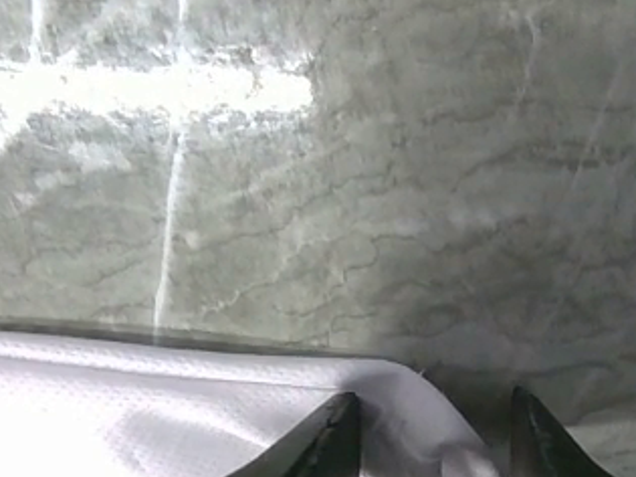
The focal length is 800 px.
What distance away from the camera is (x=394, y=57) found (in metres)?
0.113

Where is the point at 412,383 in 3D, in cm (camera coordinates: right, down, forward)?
(1.7, 2.6, 14.3)

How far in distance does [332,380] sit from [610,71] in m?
0.073

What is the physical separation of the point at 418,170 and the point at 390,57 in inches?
0.70

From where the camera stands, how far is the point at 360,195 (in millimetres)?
126

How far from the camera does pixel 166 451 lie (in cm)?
16.2

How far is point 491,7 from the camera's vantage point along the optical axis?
4.20 inches

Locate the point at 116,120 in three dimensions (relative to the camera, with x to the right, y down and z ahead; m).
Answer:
(-0.029, -0.017, 0.127)

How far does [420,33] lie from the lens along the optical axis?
0.111m

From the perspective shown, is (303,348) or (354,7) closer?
(354,7)

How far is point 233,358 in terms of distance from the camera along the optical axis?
0.484 ft

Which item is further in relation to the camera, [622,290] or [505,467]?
[505,467]

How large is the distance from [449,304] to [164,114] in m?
0.054

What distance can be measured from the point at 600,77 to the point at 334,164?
0.136ft

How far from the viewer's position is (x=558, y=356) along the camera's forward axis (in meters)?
0.135

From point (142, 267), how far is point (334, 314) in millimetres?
33

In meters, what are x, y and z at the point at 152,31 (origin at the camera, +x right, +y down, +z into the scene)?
(-0.022, -0.028, 0.119)

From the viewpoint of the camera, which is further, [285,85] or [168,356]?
[168,356]

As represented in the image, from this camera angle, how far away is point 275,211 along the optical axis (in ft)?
0.428

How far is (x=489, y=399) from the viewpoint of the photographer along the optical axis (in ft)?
0.470

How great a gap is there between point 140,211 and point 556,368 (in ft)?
0.247
